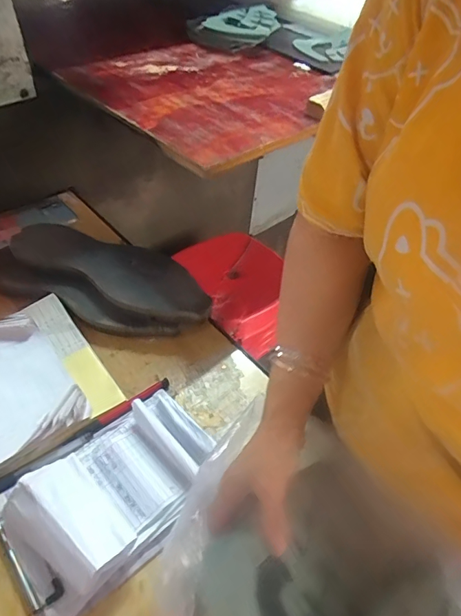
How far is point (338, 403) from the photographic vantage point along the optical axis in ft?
1.339

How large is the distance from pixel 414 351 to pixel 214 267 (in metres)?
0.794

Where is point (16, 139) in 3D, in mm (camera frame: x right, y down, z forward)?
(-361, -283, 723)

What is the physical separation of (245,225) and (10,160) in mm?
775

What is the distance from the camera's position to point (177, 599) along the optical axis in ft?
1.051

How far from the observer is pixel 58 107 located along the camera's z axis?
73.7cm

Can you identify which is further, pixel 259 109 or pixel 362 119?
pixel 259 109

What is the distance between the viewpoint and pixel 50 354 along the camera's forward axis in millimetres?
551

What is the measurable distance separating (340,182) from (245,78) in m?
0.499

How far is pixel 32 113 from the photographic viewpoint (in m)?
0.713

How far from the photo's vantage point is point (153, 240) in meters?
1.144

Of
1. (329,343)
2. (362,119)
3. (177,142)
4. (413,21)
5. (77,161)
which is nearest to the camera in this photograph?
(413,21)

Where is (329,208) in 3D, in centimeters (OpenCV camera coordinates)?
(7.6, -7.7, 33.3)

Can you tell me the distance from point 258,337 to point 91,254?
464 mm

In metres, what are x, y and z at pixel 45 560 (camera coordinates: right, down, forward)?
(-0.164, 0.223, 0.381)

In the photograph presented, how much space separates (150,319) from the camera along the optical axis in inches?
22.27

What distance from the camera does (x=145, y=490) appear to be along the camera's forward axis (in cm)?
43.5

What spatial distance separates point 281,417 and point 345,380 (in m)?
0.069

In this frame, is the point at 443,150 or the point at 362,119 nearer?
the point at 443,150

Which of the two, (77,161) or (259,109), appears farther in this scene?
(77,161)

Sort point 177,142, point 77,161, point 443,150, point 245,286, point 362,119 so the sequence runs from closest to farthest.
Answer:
point 443,150, point 362,119, point 177,142, point 77,161, point 245,286

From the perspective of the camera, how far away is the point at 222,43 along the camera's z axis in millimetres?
804

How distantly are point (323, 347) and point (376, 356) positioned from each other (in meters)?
0.049
